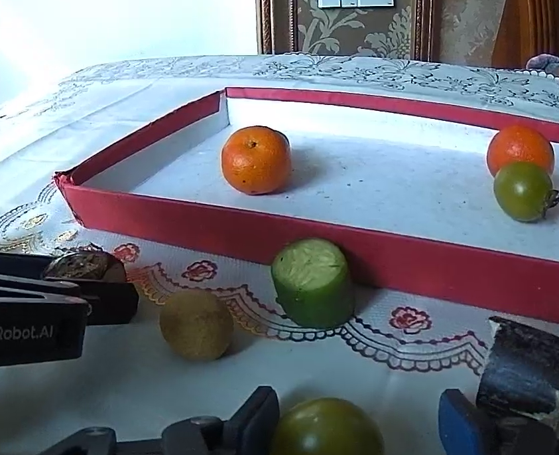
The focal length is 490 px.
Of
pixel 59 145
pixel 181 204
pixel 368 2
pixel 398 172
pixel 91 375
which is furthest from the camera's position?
pixel 368 2

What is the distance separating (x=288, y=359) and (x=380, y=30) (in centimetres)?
98.7

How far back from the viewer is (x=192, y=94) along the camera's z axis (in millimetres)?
545

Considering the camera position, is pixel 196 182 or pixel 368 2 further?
pixel 368 2

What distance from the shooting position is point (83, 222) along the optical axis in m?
0.287

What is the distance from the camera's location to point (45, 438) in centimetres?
15.7

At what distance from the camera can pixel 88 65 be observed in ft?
3.081

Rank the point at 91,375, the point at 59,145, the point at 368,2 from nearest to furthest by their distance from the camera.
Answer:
the point at 91,375
the point at 59,145
the point at 368,2

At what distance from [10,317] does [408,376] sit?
0.139m

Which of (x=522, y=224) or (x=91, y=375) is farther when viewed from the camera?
(x=522, y=224)

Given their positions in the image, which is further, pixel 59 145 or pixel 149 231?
pixel 59 145

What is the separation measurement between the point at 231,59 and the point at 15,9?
1.690 feet

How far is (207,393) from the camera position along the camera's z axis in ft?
0.574

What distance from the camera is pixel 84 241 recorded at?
280 mm

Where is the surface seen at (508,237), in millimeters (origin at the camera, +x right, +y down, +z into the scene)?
(122, 4, 245)

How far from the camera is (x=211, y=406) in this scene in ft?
0.557

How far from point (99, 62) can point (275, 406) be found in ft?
3.204

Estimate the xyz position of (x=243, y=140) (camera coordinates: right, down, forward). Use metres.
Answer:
(-0.023, -0.052, 0.295)

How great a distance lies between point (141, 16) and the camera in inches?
36.16

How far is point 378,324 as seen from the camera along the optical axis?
0.200m

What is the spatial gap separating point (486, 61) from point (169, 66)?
2.863 ft

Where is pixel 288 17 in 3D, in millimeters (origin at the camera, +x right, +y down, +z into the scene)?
(6, -424, 939)

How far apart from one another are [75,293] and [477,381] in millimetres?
154
